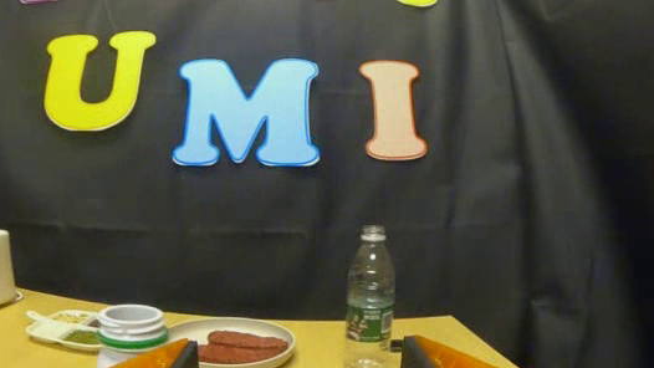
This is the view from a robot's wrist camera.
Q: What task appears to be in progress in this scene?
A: No definite task can be discerned, although the gripper is facing a table set with food and containers, which suggests a food-handling task.
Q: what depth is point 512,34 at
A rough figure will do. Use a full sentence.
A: From the viewpoint of this photo, point 512,34 is 1065 millimeters away.
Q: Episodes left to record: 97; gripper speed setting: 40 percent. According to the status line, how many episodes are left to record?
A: There are 97 episodes left to record.
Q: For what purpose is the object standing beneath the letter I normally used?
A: It is a bottle, which is normally used for holding and drinking liquids such as water.
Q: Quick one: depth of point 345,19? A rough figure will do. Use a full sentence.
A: In camera coordinates, point 345,19 has a depth of 1090 millimeters.
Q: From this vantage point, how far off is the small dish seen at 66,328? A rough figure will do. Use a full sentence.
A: The z-distance from the camera to the small dish seen at 66,328 is 519 millimeters.
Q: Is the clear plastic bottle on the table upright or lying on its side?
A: The clear plastic bottle is standing upright.
